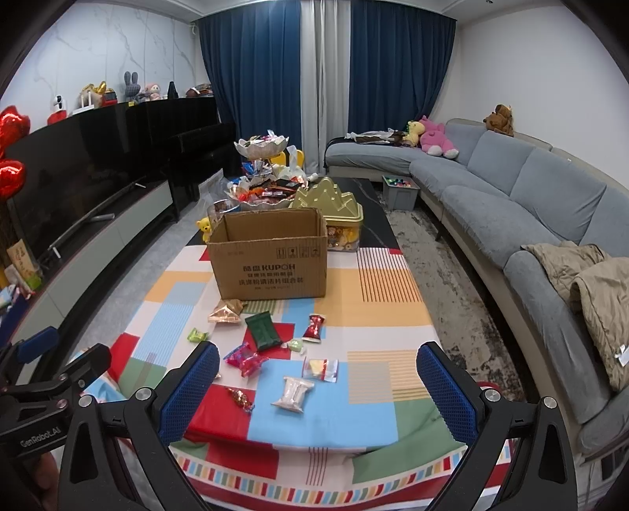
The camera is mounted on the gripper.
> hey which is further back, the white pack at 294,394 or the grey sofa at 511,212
grey sofa
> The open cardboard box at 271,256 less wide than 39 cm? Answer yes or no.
yes
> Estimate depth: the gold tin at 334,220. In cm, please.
61
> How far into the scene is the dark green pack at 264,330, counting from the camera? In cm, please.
45
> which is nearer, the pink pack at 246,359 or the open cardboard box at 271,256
pink pack
